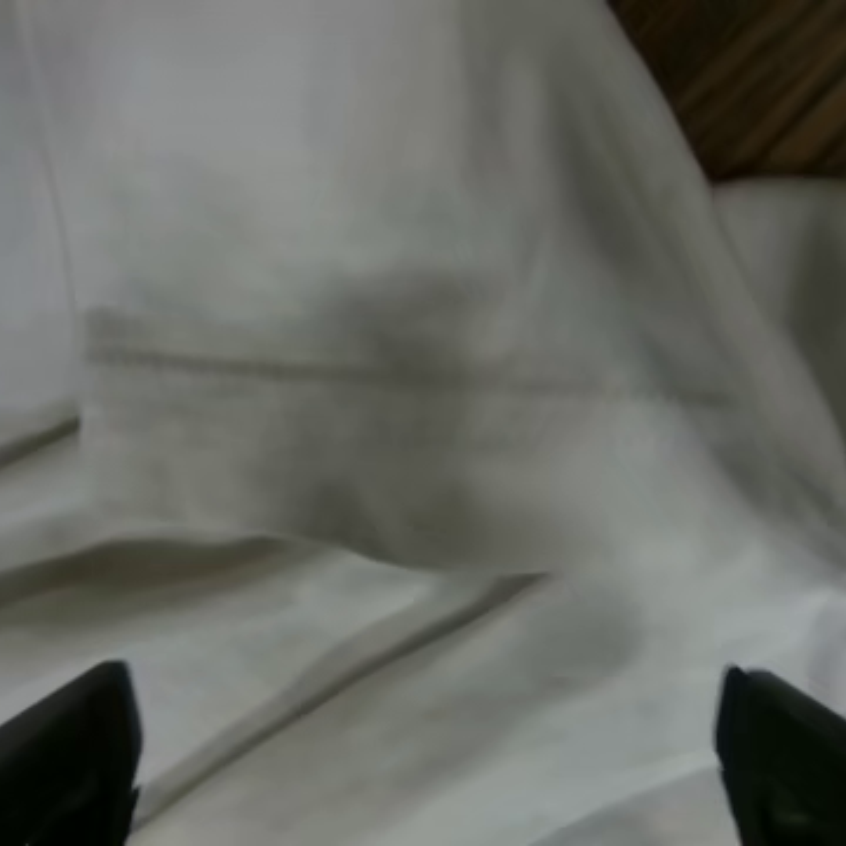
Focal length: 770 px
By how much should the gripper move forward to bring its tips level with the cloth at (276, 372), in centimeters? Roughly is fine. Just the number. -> 4
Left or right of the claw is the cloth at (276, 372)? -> left
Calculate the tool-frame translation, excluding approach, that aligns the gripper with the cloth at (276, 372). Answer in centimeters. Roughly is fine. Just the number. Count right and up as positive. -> (-3, 3)
